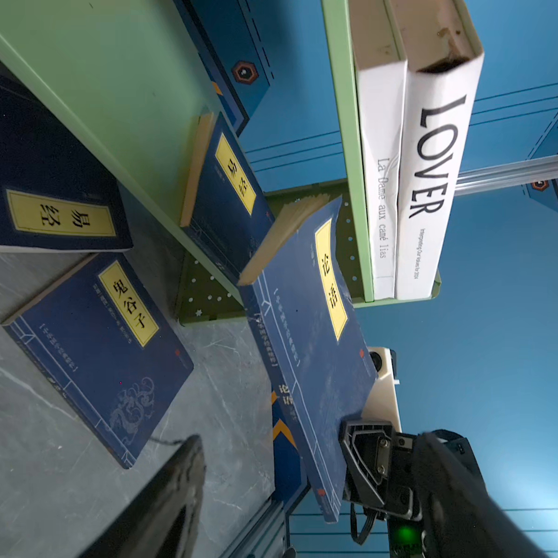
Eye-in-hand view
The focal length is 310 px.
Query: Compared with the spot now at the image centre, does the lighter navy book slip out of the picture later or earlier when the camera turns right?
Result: earlier
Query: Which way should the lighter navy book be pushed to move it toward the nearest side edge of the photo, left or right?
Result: left
